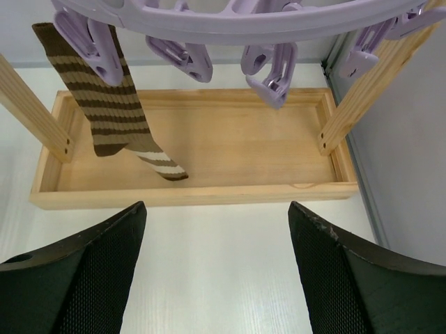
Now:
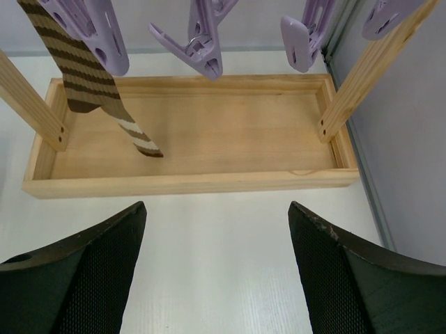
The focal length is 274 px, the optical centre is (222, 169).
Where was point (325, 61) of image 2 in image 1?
[324, 74]
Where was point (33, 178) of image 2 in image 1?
[40, 190]
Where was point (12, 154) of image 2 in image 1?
[18, 165]
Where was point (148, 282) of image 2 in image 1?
[152, 293]
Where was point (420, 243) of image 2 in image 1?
[418, 255]
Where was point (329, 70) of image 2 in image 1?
[329, 83]
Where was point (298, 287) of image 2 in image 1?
[299, 298]
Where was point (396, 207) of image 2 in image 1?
[394, 219]
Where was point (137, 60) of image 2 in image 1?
[141, 72]
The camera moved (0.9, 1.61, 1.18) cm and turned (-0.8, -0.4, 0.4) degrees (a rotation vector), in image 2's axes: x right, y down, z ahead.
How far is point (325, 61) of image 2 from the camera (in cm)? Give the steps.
Same point in image 1: (324, 74)
Lens distortion: small
With the camera's turn undone = (324, 74) rotated by (0.8, 0.4, -0.4) degrees = (326, 69)
Disparity in y = 69 - 61 = 8 px, too small to triangulate
Depth ~ 68.8 cm
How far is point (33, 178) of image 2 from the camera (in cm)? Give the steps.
Same point in image 1: (40, 190)
Lens distortion: small
With the camera's turn undone = (40, 190) rotated by (0.8, 0.4, -0.4) degrees = (43, 187)
Disparity in x = 43 - 33 = 10 px
Pixels from centre = 43 - 222 = -179 px
Depth = (focal length * move right - pixels from centre * move ahead) / disparity = (274 * 0.9 - (-179) * 1.18) / 10 = (246.6 - (-211.22)) / 10 = 457.82 / 10 = 45.8 cm
